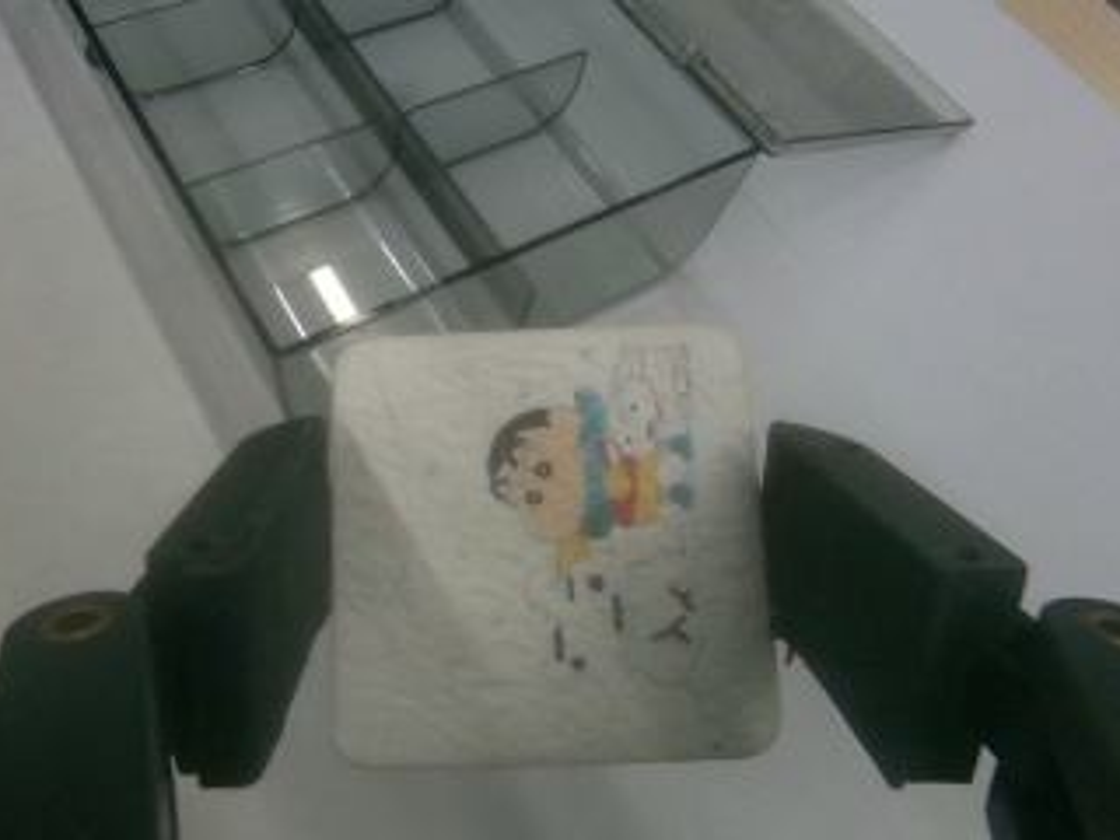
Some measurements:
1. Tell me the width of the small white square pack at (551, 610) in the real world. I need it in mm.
Approximately 50 mm.
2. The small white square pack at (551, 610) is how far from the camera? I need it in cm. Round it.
Somewhere near 9 cm.
